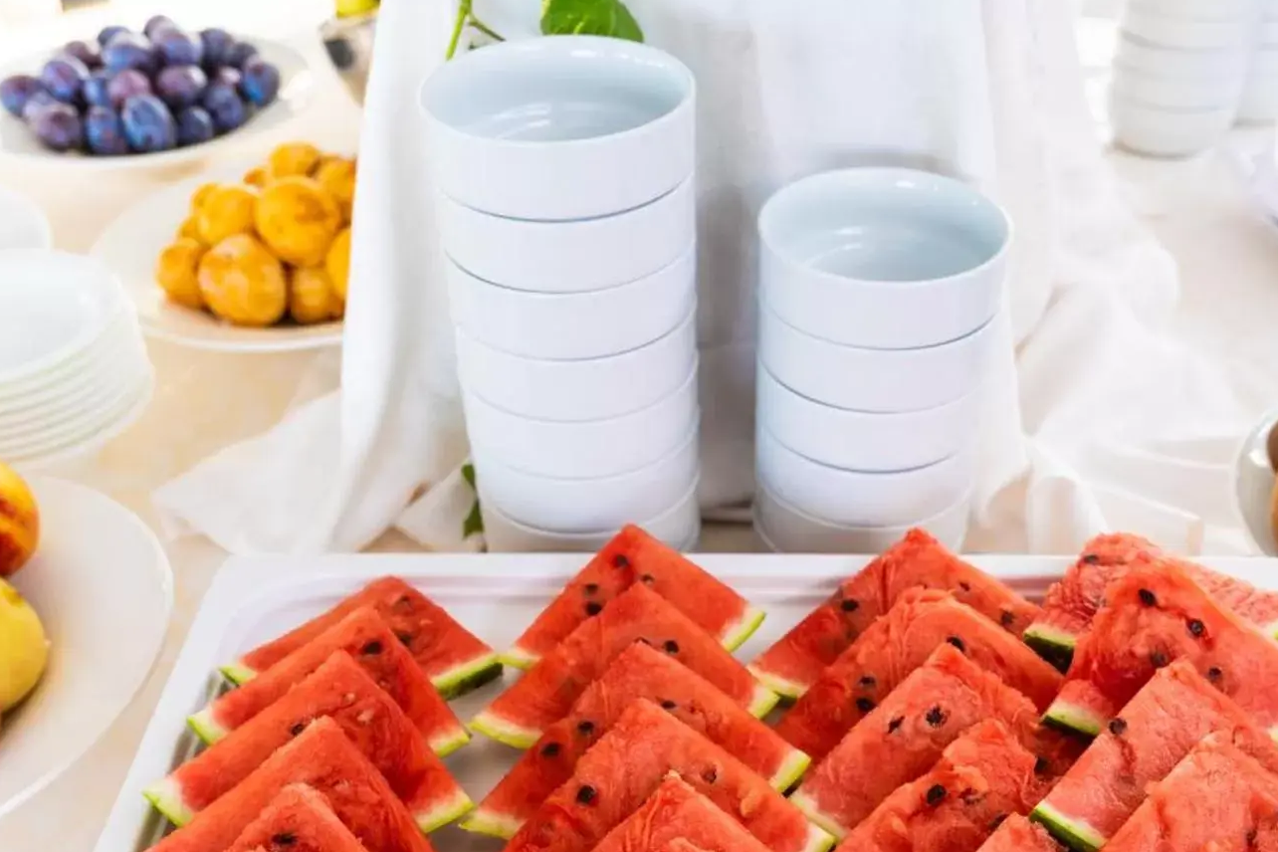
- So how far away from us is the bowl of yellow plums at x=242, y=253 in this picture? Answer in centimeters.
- 100 centimetres
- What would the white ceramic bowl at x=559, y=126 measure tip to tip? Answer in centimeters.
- 11 centimetres
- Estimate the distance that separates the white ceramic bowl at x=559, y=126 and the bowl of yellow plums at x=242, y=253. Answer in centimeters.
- 30 centimetres
